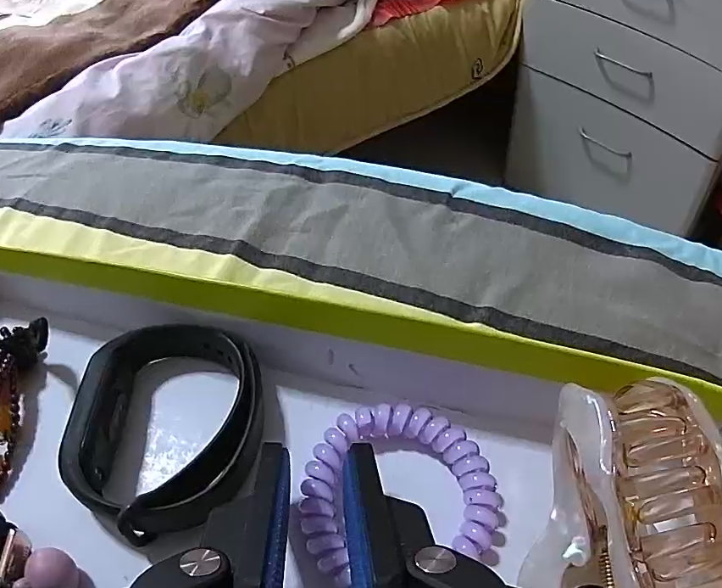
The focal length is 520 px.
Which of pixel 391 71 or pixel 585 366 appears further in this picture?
pixel 391 71

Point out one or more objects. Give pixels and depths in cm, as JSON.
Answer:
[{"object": "purple spiral hair coil", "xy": [434, 439], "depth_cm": 13.4}, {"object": "striped cloth", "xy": [400, 234], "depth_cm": 19.5}, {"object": "nightstand", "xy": [638, 57], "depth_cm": 64.7}, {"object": "bed", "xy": [60, 14], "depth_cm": 66.2}]

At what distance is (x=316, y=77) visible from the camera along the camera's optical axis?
62.7cm

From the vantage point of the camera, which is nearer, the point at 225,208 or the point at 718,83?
the point at 225,208

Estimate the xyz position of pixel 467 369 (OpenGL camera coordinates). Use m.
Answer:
(0.028, -0.019, -0.132)

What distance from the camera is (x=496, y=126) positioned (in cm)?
99.1

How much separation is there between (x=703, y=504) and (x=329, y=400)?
10.2cm

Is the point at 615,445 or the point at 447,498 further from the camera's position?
the point at 447,498

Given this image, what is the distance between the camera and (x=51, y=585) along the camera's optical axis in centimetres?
9.8

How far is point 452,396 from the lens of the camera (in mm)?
138

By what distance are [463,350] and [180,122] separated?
44.2cm

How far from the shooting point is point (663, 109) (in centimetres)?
66.5

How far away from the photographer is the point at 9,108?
419 mm

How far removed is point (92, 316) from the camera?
161 mm

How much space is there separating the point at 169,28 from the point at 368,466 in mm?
589

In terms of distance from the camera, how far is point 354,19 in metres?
0.65

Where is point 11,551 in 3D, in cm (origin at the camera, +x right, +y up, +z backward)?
(-8.8, -6.5, -9.9)

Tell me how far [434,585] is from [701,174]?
2.721ft
